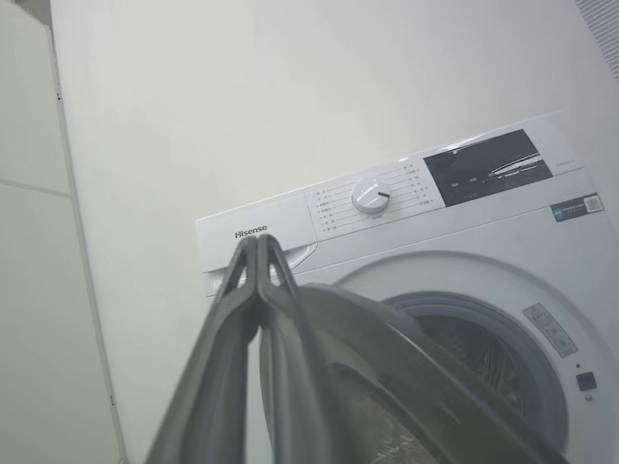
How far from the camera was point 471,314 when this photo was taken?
1.596ft

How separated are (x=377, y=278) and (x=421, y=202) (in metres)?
0.14

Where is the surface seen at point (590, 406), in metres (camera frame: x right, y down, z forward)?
(0.386, 0.240, 0.460)

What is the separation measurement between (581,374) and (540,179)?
27.8 cm

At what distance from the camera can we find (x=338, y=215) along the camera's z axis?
517 millimetres

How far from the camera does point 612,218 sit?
0.48 m

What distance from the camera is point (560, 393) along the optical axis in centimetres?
46.7

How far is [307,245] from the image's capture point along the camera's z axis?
510 millimetres

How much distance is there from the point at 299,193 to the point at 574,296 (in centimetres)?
41.3

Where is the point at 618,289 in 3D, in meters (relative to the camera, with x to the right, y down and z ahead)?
(0.415, 0.078, 0.454)

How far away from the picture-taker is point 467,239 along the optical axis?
486mm

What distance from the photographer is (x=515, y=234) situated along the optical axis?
480 mm

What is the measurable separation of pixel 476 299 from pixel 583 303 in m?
0.13

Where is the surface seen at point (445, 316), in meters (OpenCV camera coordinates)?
(0.198, 0.124, 0.491)

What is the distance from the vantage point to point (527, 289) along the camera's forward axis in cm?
48.1

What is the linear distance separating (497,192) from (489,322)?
191 millimetres

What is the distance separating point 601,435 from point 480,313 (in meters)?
0.22

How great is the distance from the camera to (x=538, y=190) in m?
0.49
